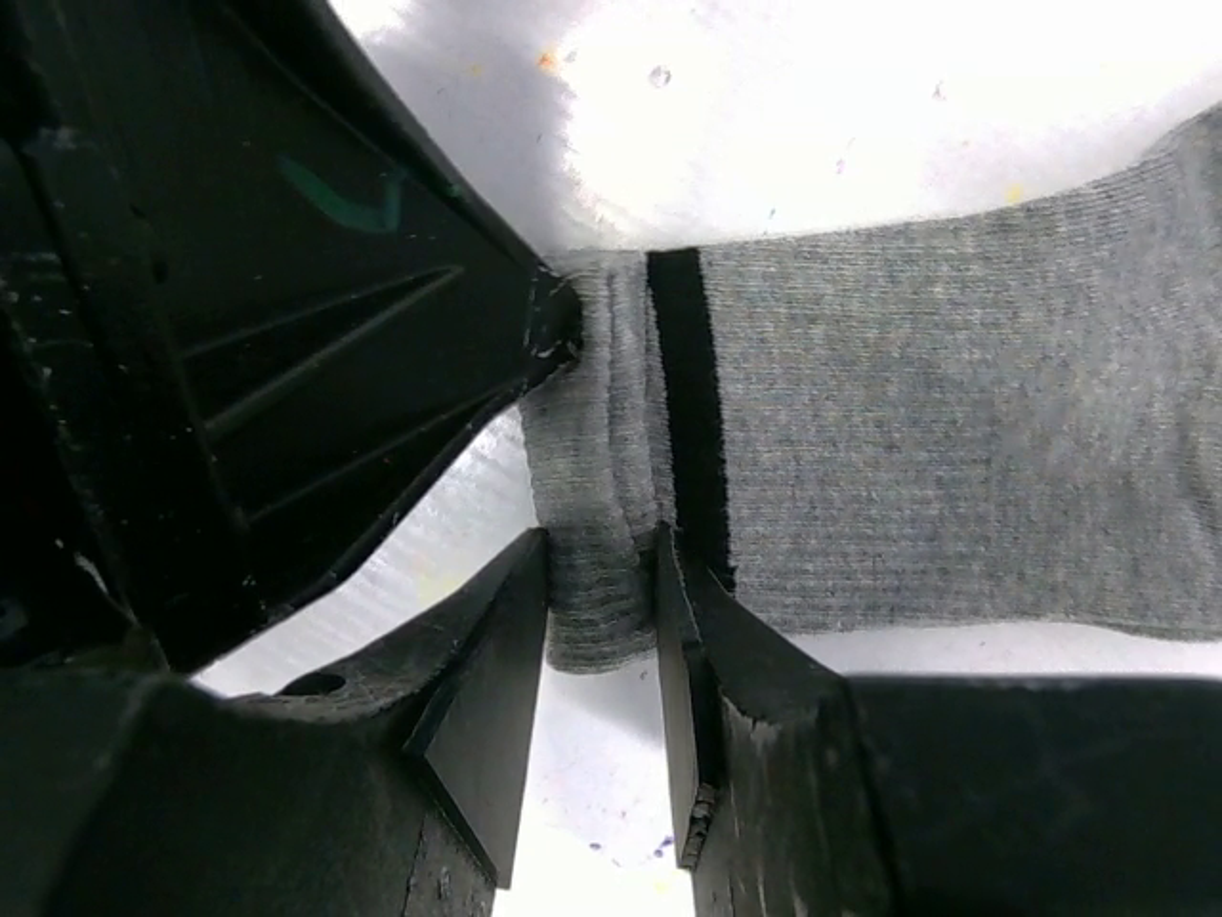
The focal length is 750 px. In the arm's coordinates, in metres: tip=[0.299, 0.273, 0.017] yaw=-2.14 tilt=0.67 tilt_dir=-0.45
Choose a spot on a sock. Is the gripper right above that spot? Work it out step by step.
Sock: pixel (955, 440)
Where the gripper would land: (599, 547)
Offset right in the image ~ 0.068 m
Offset up in the image ~ 0.022 m
Image right, in the arm's axes = (cos(yaw), sin(yaw)) = (cos(-2.14), sin(-2.14)) = (-0.539, -0.842)
Image up, in the arm's axes = (-sin(yaw), cos(yaw)) = (0.842, -0.539)
Move = offset right * image right + offset up * image up = 0.068 * (-0.539, -0.842) + 0.022 * (0.842, -0.539) = (-0.018, -0.069) m
New position = tip + move = (0.299, 0.273) + (-0.018, -0.069) = (0.281, 0.204) m
Distance to move = sqrt((-0.018)**2 + (-0.069)**2) = 0.071 m
Lined up (within 0.02 m)? 0.071 >= 0.02, so no
